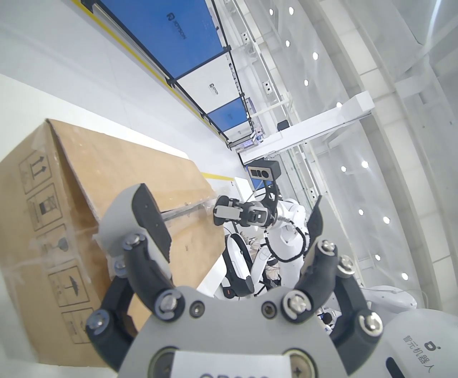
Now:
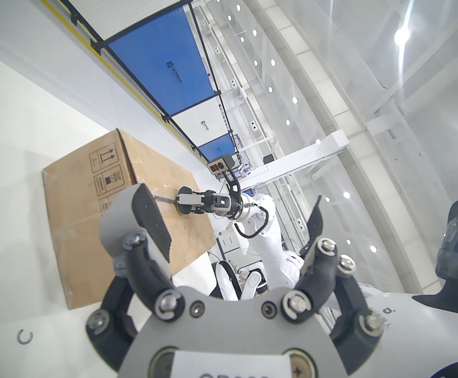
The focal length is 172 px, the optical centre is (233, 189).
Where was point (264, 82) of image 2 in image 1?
[281, 34]
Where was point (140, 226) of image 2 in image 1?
on the gripper
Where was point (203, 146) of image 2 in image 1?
[213, 113]
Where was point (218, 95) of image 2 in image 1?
[228, 52]
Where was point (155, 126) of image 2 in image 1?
[159, 92]
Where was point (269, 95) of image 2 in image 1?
[286, 50]
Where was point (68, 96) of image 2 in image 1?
[56, 64]
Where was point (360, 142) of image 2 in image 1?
[387, 106]
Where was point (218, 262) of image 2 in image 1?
[229, 235]
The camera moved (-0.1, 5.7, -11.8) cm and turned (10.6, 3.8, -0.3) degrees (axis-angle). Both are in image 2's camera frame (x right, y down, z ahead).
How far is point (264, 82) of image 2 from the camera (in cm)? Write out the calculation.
Match in image 1: (281, 34)
Lens distortion: too large to triangulate
Depth ≈ 624.6 cm
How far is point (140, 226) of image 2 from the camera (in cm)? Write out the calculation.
Match in image 1: it moves with the camera, so can't triangulate
Depth ≈ 8.2 cm
